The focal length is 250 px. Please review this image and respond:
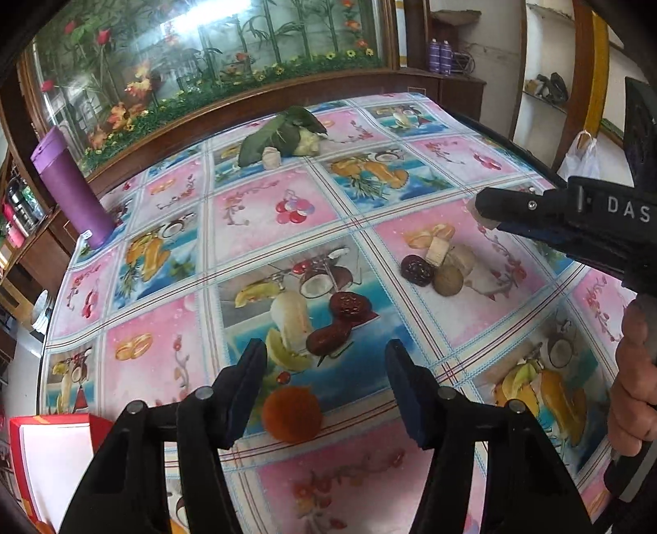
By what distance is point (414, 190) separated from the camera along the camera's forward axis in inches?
9.77

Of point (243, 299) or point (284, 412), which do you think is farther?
point (243, 299)

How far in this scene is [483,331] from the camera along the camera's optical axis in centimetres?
15.0

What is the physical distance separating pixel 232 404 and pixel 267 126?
365mm

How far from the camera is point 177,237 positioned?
252 millimetres

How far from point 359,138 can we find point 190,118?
0.919 meters

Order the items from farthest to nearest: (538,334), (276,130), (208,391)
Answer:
(276,130) > (538,334) > (208,391)

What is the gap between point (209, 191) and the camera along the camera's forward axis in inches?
11.88

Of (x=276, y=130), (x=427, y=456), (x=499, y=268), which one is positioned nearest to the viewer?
(x=427, y=456)

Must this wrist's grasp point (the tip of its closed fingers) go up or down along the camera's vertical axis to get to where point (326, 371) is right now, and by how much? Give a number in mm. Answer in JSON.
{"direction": "down", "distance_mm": 24}

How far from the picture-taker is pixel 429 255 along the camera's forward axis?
0.568 ft

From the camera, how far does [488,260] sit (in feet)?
0.605

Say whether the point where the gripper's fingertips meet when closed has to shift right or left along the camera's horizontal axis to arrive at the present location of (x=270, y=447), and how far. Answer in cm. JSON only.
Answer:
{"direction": "left", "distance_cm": 3.3}

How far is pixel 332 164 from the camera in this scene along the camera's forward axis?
29.9 cm

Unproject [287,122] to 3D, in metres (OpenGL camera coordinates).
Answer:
(-0.052, 0.209, -0.293)

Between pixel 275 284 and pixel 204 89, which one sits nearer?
pixel 275 284

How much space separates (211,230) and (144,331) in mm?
126

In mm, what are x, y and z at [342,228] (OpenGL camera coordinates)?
(14, 44, -222)

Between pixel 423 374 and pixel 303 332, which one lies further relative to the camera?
pixel 303 332

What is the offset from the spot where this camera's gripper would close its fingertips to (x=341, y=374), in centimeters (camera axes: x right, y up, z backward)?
(1.0, -2.5, -1.8)

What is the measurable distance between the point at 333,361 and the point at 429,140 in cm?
35.2

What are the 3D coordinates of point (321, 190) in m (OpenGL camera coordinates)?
(-0.005, 0.094, -0.262)

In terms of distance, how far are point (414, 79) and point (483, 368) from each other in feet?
4.624

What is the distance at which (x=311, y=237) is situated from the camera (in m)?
0.220

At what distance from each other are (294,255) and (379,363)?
11.2cm

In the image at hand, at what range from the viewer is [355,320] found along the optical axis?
161 millimetres

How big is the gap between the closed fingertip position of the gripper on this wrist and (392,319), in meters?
0.058
